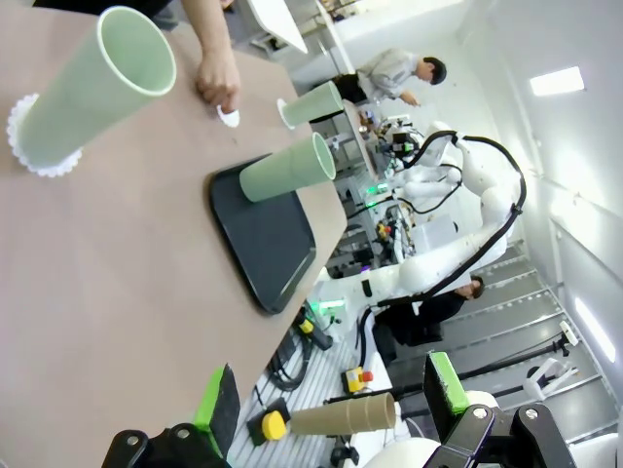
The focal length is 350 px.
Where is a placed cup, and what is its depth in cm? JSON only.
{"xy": [304, 165], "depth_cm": 56.7}
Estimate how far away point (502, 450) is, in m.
0.081
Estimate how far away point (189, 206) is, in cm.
48.4
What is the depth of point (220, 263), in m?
0.515
